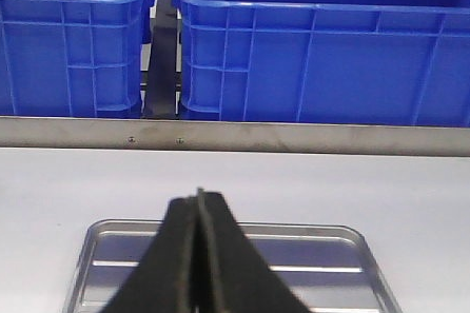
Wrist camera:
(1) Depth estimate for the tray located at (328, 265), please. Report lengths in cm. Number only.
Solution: 42.2
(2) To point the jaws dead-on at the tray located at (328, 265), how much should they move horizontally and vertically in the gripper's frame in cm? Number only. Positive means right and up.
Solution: (10.9, -20.8)
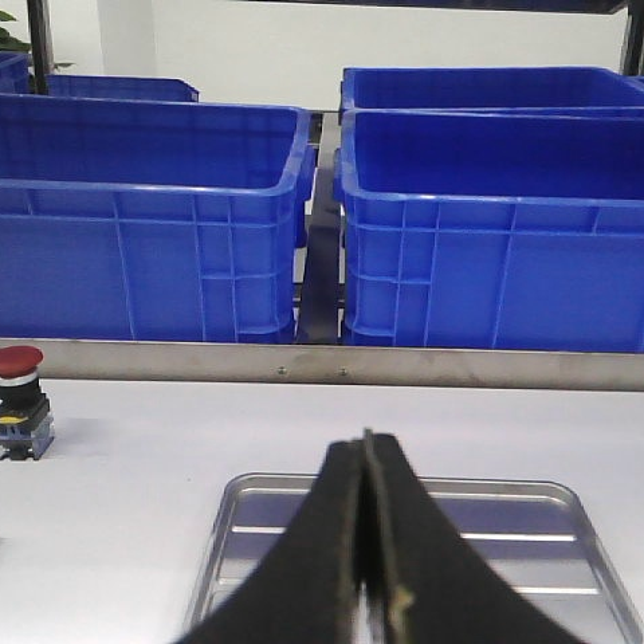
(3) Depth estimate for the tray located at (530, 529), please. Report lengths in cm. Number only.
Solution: 42.2
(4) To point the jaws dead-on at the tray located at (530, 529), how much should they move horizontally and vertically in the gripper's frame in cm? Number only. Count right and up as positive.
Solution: (10.9, -21.0)
